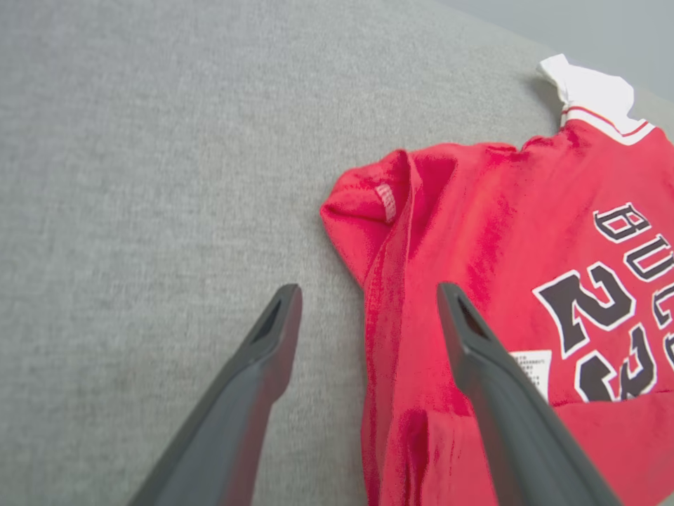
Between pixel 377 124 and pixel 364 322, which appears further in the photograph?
pixel 377 124

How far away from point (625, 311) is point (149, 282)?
0.867 feet

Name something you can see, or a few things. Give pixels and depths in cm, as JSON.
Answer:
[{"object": "garment", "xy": [526, 231], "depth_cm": 19.5}]

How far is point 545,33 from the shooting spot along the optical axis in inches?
27.69

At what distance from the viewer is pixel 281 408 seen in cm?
13.4

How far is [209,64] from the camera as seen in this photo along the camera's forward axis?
199 mm

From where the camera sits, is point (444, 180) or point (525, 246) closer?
point (444, 180)

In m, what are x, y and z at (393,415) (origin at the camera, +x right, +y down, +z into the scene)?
(0.022, 0.063, 0.129)

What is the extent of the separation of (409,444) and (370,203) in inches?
4.17

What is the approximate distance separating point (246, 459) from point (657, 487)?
0.746 ft

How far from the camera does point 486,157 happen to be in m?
0.204

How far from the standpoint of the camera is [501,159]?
21.2cm

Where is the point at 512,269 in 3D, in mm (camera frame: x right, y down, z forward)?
(97, 9, 182)

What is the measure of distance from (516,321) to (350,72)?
18.5cm

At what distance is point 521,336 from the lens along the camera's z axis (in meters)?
0.169

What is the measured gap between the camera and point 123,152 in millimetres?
161

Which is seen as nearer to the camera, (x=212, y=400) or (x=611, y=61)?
(x=212, y=400)

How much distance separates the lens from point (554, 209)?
0.211 metres
